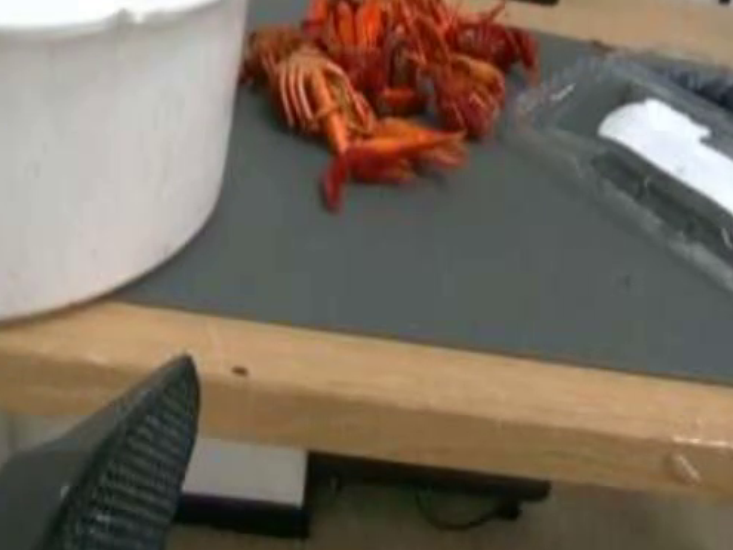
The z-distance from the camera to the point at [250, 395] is 267 mm.
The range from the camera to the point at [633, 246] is 363 mm.
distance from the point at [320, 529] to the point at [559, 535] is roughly 427 mm
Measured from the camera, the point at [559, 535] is 1271 mm away.
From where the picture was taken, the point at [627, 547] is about 1268 mm away.
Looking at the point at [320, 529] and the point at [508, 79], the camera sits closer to the point at [508, 79].
